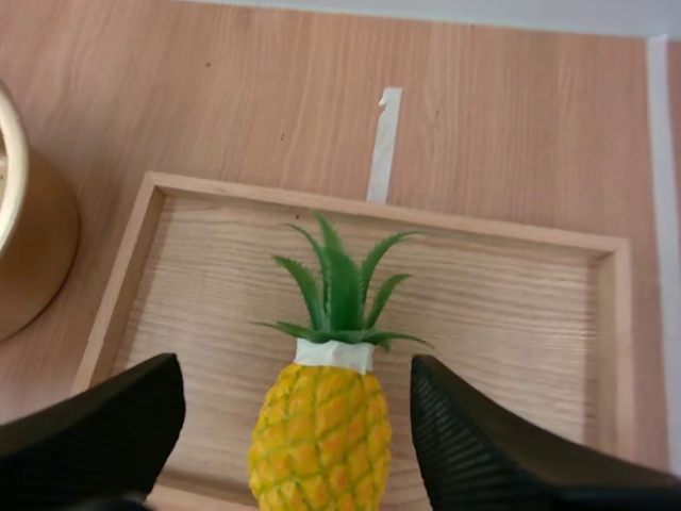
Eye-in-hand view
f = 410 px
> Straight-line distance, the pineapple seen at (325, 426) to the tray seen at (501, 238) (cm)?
About 13.2 centimetres apart.
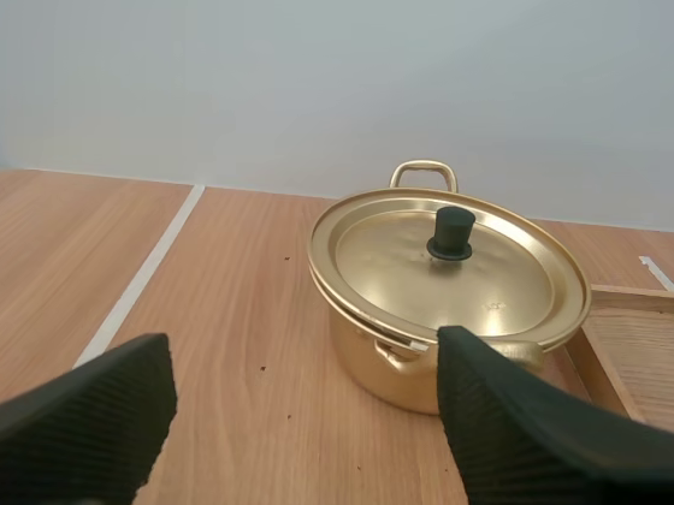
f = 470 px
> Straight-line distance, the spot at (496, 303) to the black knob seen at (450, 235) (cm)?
About 4.6 centimetres apart.
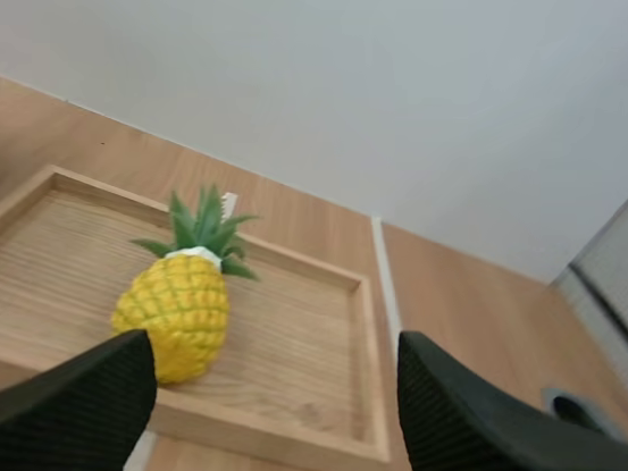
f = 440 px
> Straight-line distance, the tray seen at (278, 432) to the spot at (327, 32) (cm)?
About 34.3 centimetres apart.
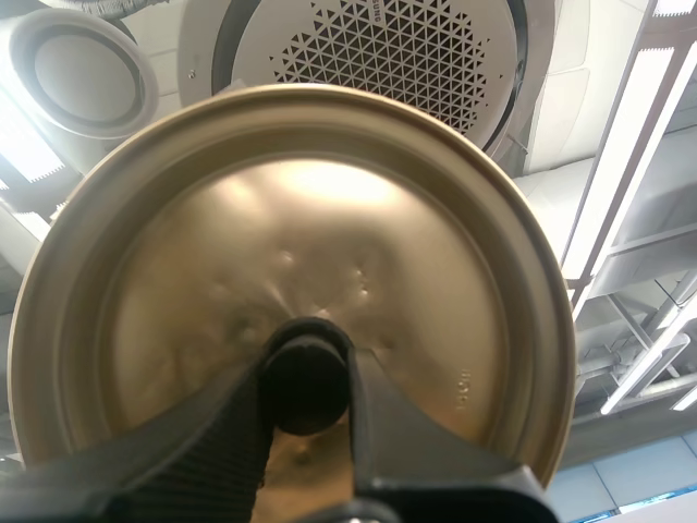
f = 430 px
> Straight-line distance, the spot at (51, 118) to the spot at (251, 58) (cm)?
About 58.3 centimetres apart.
